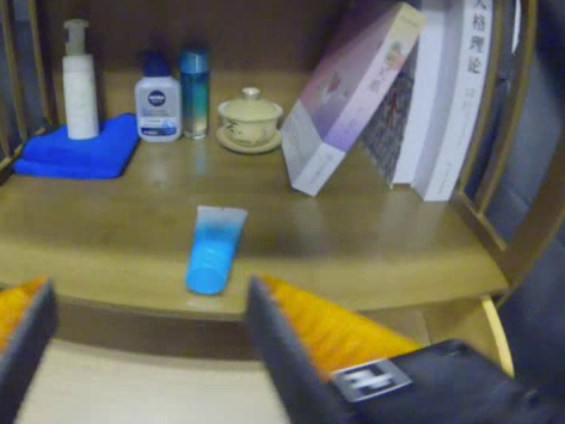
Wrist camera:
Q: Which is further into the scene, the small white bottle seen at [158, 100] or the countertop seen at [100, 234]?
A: The small white bottle.
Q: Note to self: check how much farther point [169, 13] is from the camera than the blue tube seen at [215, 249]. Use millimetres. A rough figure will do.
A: 132 millimeters.
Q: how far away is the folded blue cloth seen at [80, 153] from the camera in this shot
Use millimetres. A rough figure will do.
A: 395 millimeters.
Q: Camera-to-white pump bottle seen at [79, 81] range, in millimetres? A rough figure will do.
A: 414 millimeters.
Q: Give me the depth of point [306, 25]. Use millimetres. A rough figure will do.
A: 452 millimeters.
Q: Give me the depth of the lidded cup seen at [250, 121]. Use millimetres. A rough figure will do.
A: 447 millimeters.
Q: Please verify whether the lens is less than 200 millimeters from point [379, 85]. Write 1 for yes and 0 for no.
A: 0
